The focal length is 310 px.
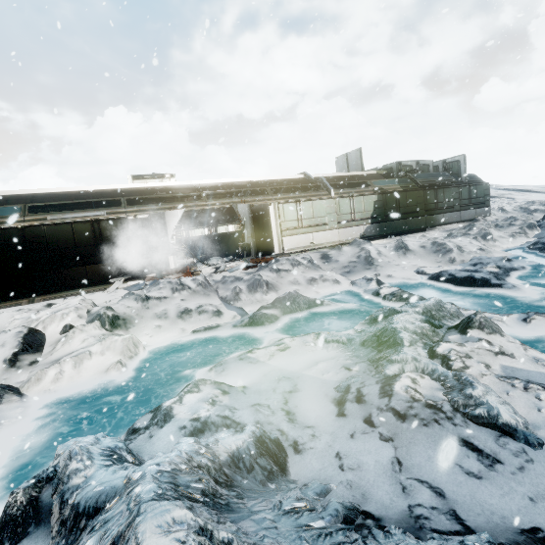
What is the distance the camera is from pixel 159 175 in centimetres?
1916

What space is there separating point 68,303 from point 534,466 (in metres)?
11.1

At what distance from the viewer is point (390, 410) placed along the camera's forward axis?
403 cm

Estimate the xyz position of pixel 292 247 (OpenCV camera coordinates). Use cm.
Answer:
(110, -138, 1682)

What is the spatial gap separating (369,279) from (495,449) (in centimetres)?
867

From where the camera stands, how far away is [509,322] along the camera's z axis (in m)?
6.70

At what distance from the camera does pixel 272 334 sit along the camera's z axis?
26.7 ft

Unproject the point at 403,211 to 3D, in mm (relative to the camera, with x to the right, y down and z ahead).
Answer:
(8473, -3994, 19873)

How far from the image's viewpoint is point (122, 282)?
12.8 meters

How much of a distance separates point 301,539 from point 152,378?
5509 millimetres

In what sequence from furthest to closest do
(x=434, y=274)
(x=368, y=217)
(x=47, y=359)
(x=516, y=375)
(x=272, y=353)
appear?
(x=368, y=217) > (x=434, y=274) > (x=47, y=359) > (x=272, y=353) > (x=516, y=375)

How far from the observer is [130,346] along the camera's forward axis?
766 cm

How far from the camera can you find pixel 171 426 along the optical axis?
4.33 metres

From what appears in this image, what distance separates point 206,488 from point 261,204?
47.1ft

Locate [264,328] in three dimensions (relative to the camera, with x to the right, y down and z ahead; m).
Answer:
(-0.21, 1.50, 8.52)

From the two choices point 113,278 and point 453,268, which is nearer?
point 453,268

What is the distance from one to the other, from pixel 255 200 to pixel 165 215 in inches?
185

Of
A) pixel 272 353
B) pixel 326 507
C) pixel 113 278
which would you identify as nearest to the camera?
pixel 326 507

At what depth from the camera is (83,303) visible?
988cm

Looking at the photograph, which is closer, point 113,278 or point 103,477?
point 103,477

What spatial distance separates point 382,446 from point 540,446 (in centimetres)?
157

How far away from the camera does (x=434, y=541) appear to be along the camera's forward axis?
6.94 ft

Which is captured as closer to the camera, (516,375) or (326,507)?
(326,507)
